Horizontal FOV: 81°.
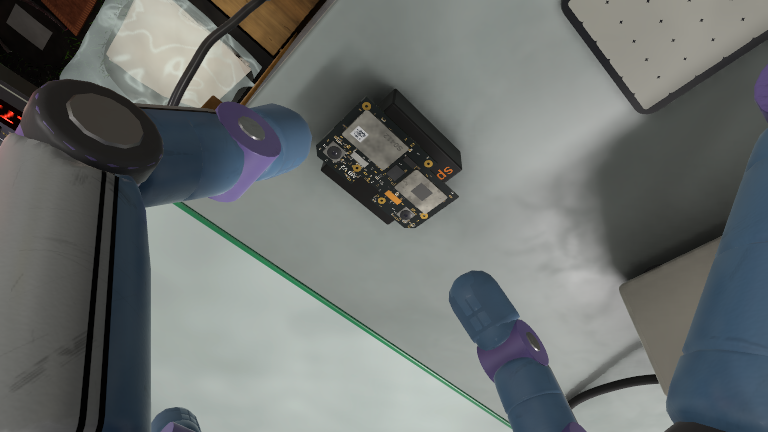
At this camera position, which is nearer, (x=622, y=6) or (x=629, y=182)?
(x=622, y=6)

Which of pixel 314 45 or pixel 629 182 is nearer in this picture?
pixel 314 45

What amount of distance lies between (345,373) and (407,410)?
0.07 m

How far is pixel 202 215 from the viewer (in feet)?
0.86

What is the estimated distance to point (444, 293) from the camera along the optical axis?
28.6cm

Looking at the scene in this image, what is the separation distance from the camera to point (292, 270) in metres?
0.28

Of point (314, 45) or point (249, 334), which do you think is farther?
point (249, 334)

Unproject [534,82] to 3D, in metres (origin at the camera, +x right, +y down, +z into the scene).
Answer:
(0.066, -0.059, 0.199)

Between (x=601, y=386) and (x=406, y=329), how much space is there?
0.15 meters

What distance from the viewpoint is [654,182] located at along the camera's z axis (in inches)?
8.86

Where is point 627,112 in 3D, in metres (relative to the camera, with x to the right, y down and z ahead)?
(0.110, -0.047, 0.204)

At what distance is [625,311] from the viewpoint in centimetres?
28.3

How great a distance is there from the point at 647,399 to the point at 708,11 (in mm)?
282

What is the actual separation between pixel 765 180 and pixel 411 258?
214mm

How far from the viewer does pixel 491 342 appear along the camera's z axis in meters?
0.17

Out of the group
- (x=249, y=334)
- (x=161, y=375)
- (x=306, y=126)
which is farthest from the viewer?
(x=161, y=375)

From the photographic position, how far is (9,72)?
0.21m

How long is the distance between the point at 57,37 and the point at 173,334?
296 mm

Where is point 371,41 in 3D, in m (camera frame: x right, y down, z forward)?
(-0.005, -0.075, 0.194)

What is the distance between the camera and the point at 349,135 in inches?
7.91

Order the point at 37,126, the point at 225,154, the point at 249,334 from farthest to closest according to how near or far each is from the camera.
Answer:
the point at 249,334 → the point at 225,154 → the point at 37,126

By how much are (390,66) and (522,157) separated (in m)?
0.08

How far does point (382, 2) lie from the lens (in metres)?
0.18
